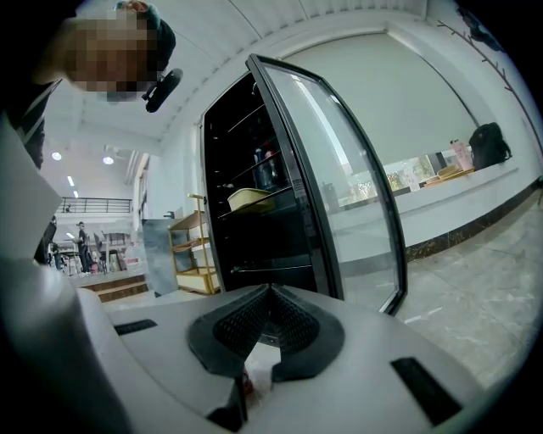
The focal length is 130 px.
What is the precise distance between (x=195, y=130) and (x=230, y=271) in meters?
2.532

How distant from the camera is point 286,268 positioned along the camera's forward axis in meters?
0.330

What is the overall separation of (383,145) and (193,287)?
6.328 feet

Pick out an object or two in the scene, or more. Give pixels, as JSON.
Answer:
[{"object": "open glass door", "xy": [339, 170]}]

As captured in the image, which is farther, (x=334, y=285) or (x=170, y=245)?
(x=170, y=245)

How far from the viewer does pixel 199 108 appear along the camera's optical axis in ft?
5.116

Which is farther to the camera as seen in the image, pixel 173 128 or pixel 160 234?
pixel 173 128

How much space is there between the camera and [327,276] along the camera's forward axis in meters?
0.189

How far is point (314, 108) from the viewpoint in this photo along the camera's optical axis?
15.75 inches

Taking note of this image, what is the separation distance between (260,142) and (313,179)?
1.900 feet

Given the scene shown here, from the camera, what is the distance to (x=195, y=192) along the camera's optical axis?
63.46 inches

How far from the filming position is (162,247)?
42.75 inches

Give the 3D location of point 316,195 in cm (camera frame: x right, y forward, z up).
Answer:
(7.4, 20.7, 3.8)

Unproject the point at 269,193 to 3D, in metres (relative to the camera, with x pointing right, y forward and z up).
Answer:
(-0.010, 0.441, 0.085)

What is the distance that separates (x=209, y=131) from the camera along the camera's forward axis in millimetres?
507

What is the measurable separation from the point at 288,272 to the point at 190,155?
7.155 feet

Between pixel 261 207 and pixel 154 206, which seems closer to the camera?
pixel 261 207

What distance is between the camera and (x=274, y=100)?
0.239 m
